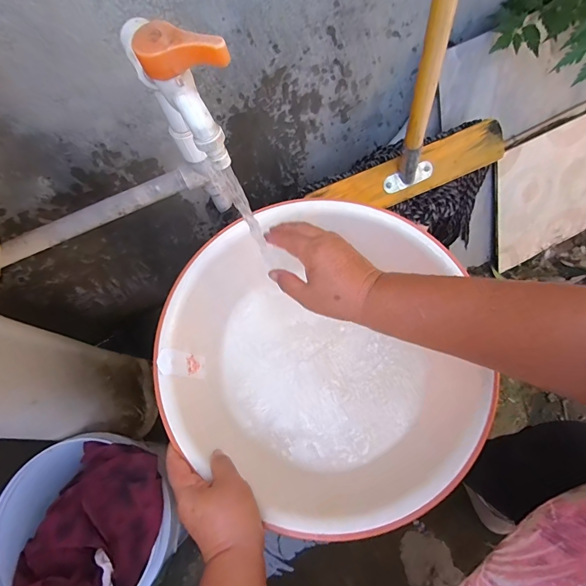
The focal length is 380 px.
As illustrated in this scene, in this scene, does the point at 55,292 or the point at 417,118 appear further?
the point at 55,292

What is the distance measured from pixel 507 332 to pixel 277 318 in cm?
32.8

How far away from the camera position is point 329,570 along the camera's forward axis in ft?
2.388

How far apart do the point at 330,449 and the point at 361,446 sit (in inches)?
1.64

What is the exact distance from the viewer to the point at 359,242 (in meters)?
0.485

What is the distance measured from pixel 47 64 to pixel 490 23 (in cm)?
69.8

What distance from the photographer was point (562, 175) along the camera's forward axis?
84.9 cm

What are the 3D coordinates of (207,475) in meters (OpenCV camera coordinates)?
(-0.087, 0.186, 0.382)

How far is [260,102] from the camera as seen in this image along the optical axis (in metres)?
0.575

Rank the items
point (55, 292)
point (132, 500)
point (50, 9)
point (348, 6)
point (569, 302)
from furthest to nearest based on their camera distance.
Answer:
1. point (55, 292)
2. point (132, 500)
3. point (348, 6)
4. point (50, 9)
5. point (569, 302)

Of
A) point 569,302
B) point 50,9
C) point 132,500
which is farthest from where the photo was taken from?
point 132,500

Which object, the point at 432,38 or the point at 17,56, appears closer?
the point at 17,56

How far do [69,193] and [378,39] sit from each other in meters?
0.516

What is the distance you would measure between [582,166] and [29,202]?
3.572ft

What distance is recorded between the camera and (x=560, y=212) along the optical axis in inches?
35.29

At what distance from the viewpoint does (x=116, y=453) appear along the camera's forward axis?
22.94 inches

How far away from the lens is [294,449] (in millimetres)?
507

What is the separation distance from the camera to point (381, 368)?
21.03 inches

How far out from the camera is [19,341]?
0.514m

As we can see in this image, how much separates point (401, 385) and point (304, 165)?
0.470m

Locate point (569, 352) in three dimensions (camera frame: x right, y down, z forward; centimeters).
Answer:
(19.8, 4.3, 26.8)

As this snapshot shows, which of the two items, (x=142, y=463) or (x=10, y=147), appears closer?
(x=10, y=147)

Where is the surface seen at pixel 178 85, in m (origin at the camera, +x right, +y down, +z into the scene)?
(-0.079, -0.144, 0.263)
